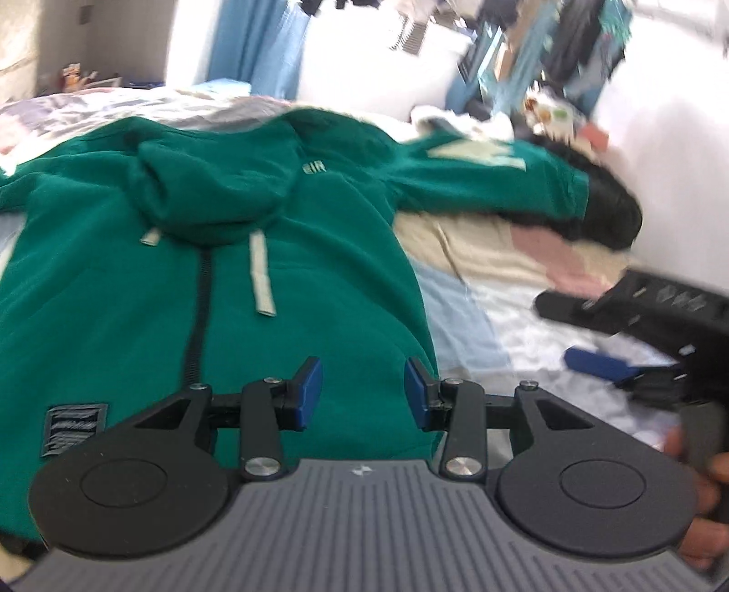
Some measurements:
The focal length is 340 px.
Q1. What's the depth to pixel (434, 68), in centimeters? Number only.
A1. 214.3

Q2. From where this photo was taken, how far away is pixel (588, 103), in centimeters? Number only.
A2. 190.7

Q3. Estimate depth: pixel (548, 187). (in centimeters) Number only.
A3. 62.3

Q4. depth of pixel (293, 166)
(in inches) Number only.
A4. 18.3

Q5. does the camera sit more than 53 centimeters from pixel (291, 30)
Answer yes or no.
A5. Yes.

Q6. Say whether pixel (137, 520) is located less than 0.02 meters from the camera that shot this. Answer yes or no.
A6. No.

